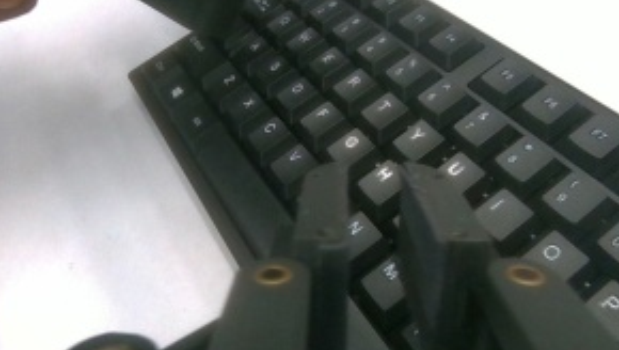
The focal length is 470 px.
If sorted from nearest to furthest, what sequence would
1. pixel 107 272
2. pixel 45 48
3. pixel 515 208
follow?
pixel 515 208 < pixel 107 272 < pixel 45 48

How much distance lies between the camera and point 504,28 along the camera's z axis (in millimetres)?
205

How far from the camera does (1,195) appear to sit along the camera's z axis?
229mm

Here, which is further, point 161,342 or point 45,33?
point 45,33

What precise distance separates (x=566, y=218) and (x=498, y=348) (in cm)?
8.0

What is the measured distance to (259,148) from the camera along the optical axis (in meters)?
0.176

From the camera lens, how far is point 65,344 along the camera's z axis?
0.174m

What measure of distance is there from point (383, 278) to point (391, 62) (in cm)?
9.1

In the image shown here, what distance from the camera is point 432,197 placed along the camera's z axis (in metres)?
0.088

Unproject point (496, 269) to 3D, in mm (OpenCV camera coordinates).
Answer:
(29, 15, 70)

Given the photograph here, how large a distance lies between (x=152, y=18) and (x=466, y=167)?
8.48 inches

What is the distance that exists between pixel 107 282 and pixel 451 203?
0.488 ft

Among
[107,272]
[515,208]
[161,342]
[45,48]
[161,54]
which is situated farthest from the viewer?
[45,48]

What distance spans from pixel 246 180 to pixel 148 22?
0.520ft

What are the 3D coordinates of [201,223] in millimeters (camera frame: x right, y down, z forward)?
(-43, 19, 189)

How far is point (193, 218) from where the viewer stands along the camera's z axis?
191 mm

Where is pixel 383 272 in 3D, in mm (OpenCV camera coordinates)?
(22, 28, 136)

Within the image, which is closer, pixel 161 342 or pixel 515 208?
pixel 515 208

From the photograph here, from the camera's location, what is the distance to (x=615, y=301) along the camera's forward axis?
0.373 ft

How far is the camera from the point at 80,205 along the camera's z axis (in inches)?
8.30

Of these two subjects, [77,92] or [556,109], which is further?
[77,92]

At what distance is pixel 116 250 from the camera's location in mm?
192
